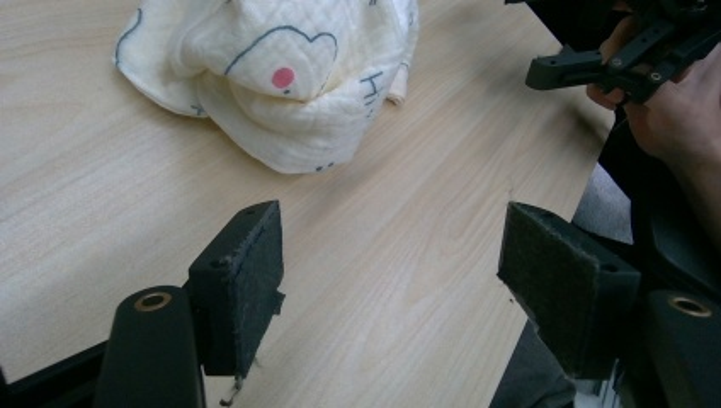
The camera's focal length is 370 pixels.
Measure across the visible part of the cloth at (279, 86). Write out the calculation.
Real size ≈ 15.5 cm
Endpoints: (135, 86), (405, 86)
Size in pixels = 405 − 135 = 270 px
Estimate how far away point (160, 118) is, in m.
0.17
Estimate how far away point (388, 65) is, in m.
0.15
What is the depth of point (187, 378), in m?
0.05
